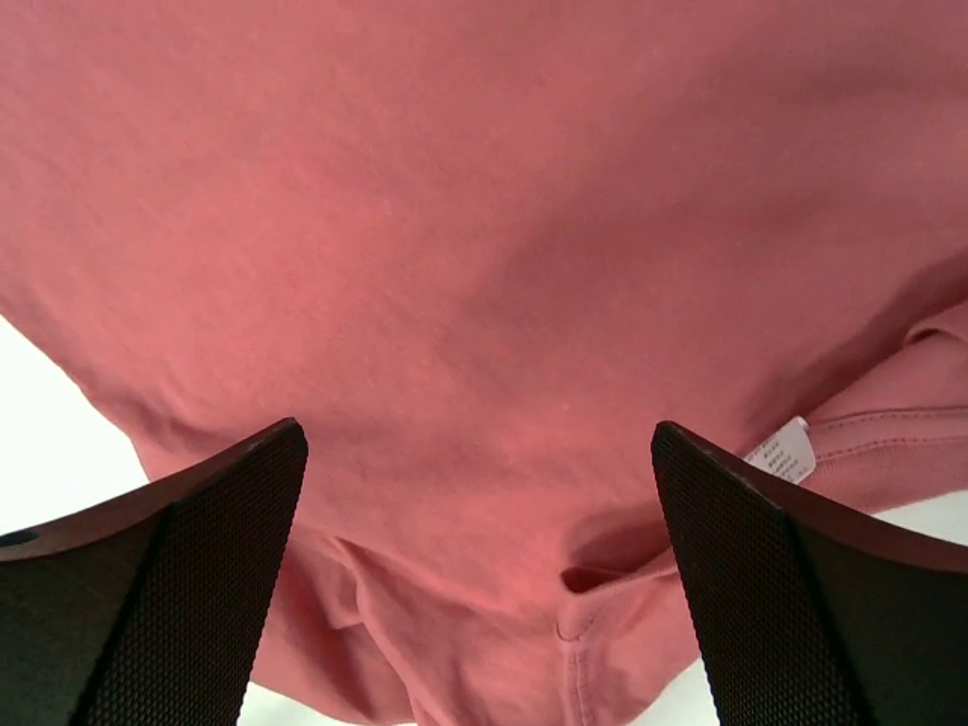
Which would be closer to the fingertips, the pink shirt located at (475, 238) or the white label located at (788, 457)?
The pink shirt
